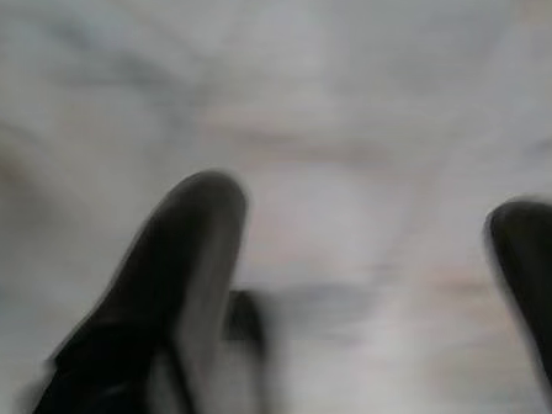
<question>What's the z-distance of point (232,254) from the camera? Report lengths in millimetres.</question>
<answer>I'd say 86 millimetres.</answer>
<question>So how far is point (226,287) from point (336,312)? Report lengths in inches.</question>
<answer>Close to 25 inches.</answer>
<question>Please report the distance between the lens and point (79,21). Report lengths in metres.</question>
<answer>The camera is 0.77 metres from point (79,21).</answer>
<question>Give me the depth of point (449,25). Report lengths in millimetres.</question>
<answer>764 millimetres.</answer>
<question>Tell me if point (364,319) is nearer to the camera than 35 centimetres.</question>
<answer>No</answer>
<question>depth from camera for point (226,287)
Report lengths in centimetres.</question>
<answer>8 centimetres, roughly.</answer>
